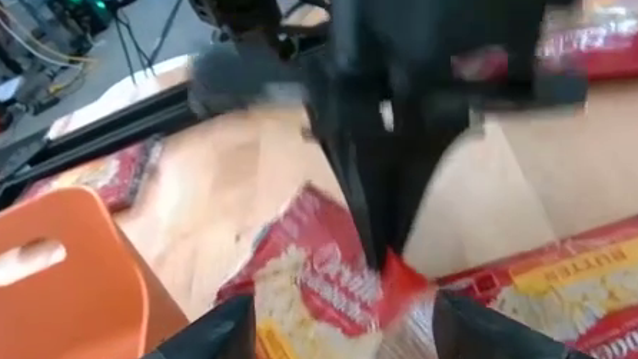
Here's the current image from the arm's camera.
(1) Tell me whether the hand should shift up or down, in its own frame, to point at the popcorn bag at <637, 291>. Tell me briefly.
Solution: The gripper should go down.
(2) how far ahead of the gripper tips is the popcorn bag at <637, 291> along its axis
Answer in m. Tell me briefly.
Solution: 0.083 m ahead.
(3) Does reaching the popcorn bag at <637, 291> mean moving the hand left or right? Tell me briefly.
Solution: Hmm, right.
